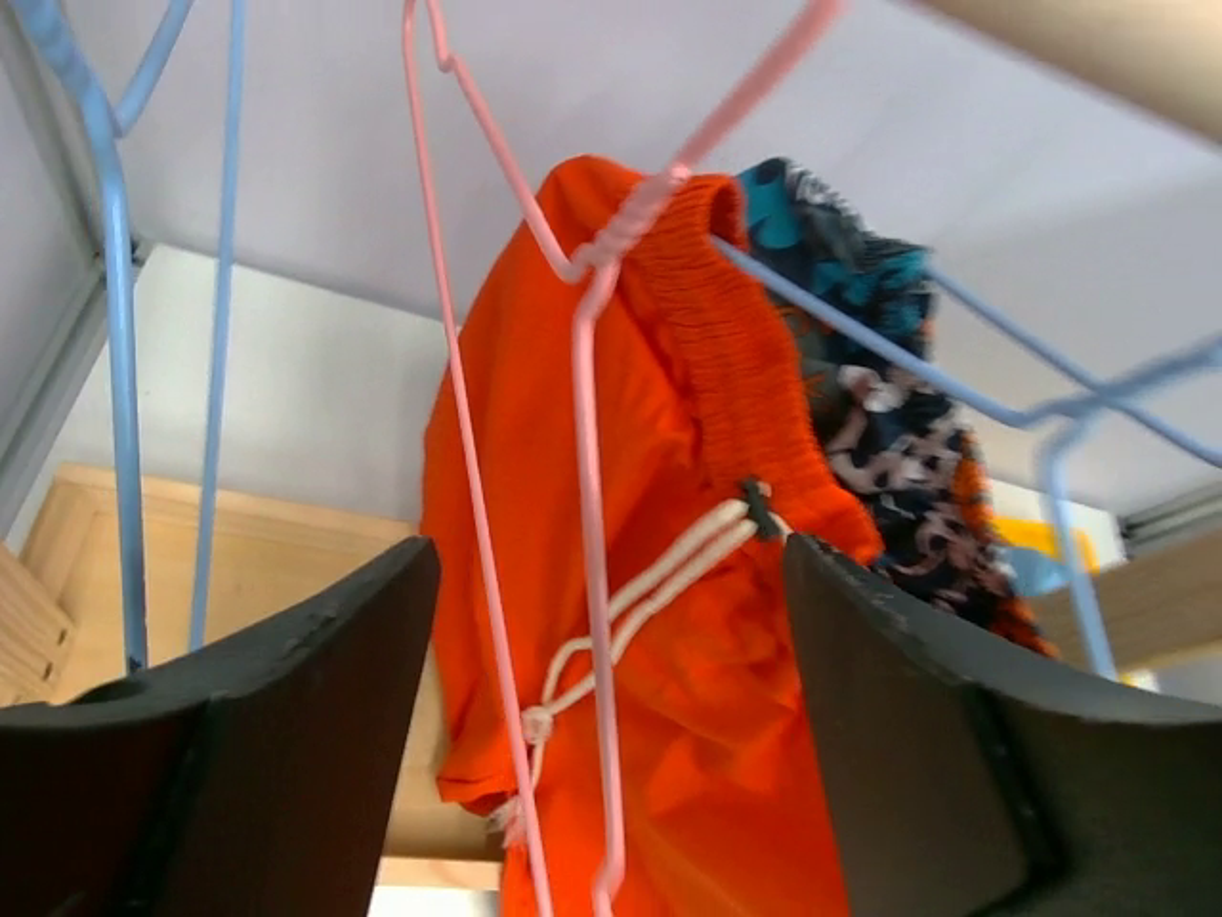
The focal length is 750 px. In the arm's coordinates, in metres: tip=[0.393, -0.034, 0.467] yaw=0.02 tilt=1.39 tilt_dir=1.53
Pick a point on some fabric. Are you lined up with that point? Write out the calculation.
Fabric: at (701, 400)
Going straight down, the gripper lands at: (397, 779)
Gap right in the image: about 0.070 m
Gap up in the image: about 0.107 m
Image right, in the arm's axes = (cos(yaw), sin(yaw)) = (cos(0.02), sin(0.02)) = (1.000, 0.020)
Image up, in the arm's axes = (-sin(yaw), cos(yaw)) = (-0.020, 1.000)
Move = gap right * image right + gap up * image up = 0.070 * (1.000, 0.020) + 0.107 * (-0.020, 1.000) = (0.068, 0.108) m
New position = tip + move = (0.393, -0.034) + (0.068, 0.108) = (0.461, 0.074) m
Distance to move = sqrt(0.068^2 + 0.108^2) = 0.128 m
Lined up (within 0.02 m)? 0.128 >= 0.02, so no
